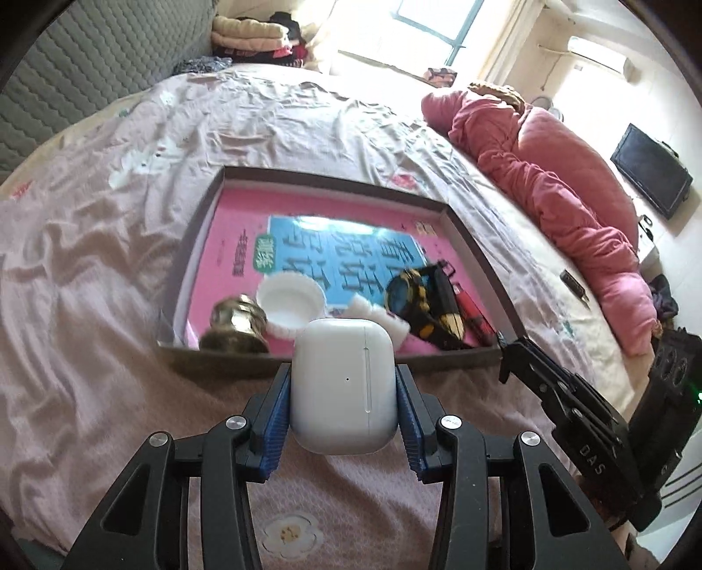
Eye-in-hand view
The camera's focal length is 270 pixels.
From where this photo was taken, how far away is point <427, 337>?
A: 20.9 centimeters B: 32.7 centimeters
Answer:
A
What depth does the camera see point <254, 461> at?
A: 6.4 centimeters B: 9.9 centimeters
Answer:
A
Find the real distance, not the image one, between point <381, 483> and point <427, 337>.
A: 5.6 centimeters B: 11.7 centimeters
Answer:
B
